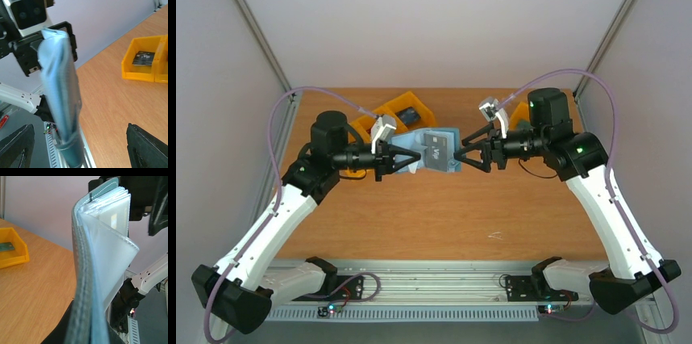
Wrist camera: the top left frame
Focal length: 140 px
Range to the dark card seen at (143,58)? A rough figure will do. Answer: 56 cm
Distance from camera to the spot at (32,142) minus distance to the spot at (6,148): what is it? A rough figure will do. Answer: 3 cm
depth of the card holder seen at (61,94)
A rough figure will do. Answer: 8 cm
Is the gap between the camera and the spot at (115,37) smaller than 200 cm? Answer: yes
Let me know the depth of the spot at (97,146). A rough figure will do. Answer: 48 cm
